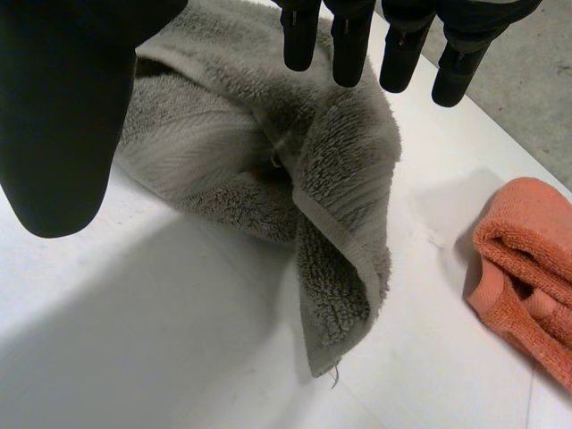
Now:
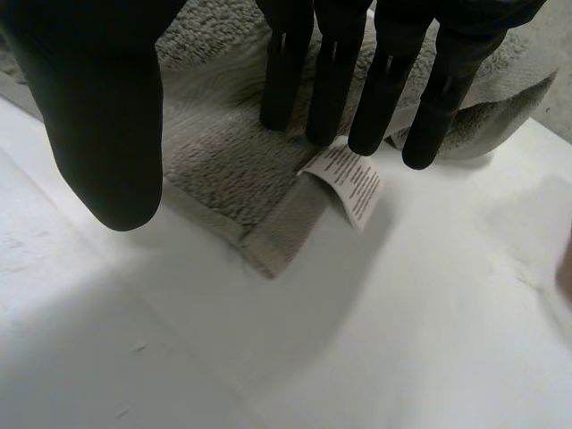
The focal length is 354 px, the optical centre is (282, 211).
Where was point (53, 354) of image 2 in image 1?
[162, 256]
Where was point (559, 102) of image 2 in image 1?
[507, 103]
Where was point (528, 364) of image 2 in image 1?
[418, 289]
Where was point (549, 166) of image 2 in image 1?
[483, 160]
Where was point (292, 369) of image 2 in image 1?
[279, 276]
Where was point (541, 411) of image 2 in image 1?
[417, 312]
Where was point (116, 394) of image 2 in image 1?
[194, 277]
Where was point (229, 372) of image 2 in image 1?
[246, 273]
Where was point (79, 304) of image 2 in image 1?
[171, 233]
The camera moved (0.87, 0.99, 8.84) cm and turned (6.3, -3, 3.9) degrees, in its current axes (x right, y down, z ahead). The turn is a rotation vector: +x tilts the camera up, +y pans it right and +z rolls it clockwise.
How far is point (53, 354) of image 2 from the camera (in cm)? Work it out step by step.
In image 1: (162, 256)
Lens distortion: small
Without the rotation = (162, 256) rotated by (-6.3, 3, -3.9) degrees = (185, 303)
Shift in x = 185 - 53 = 132 px
Pixels from centre = 185 - 282 = -97 px
Depth = (focal length · move right - pixels from centre · move ahead) / shift = (354 · 0.87 - (-97) · 8.84) / 132 = (307.98 - (-857.48)) / 132 = 1165.46 / 132 = 8.8 cm
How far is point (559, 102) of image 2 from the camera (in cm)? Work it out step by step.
In image 1: (507, 103)
Lens distortion: small
Without the rotation = (507, 103) rotated by (-6.3, 3, -3.9) degrees = (520, 126)
Shift in x = 520 - 559 = -39 px
Pixels from centre = 520 - 282 = 238 px
Depth = (focal length · move right - pixels from centre · move ahead) / shift = (354 · 0.87 - 238 · 8.84) / (-39) = (307.98 - 2103.92) / (-39) = -1795.94 / (-39) = 46.0 cm
